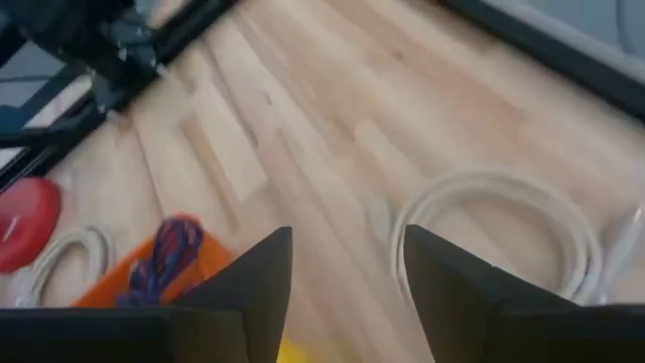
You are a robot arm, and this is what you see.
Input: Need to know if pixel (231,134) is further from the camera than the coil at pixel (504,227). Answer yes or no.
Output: Yes.
